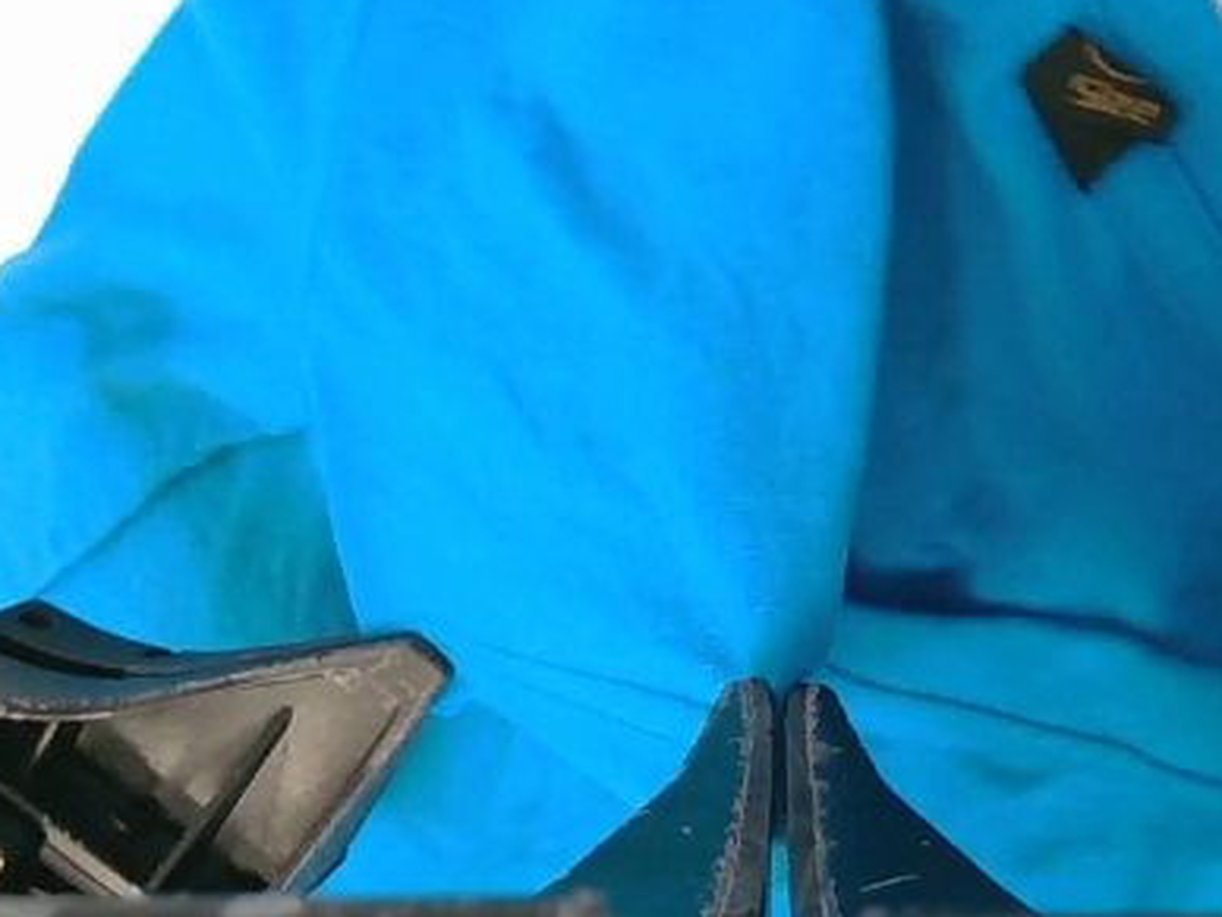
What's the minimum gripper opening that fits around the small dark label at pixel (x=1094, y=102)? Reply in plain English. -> The physical width of the small dark label at pixel (x=1094, y=102) comes out to 0.014 meters.
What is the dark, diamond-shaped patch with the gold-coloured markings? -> It looks like a label or tag on the blue fabric.
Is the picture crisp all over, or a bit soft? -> It is a bit soft, with the fabric and the markings on it looking blurry.
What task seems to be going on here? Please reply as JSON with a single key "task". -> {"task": "handling a piece of fabric with a gripper, possibly to fold or move it"}
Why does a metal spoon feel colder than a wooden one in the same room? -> Metal conducts heat away from your hand faster than wood does, so it feels colder even at the same temperature.
